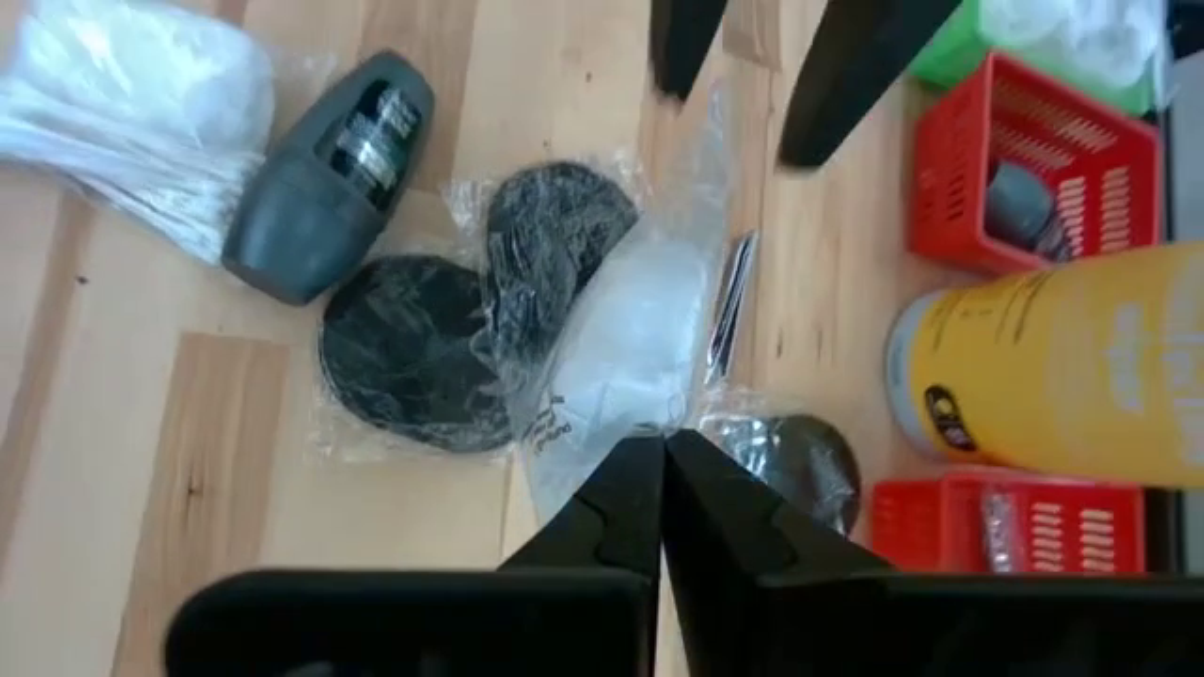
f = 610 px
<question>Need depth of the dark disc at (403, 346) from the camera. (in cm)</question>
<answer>24.8 centimeters</answer>
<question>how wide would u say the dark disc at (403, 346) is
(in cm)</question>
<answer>6.3 centimeters</answer>
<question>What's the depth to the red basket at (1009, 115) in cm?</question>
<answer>36.9 centimeters</answer>
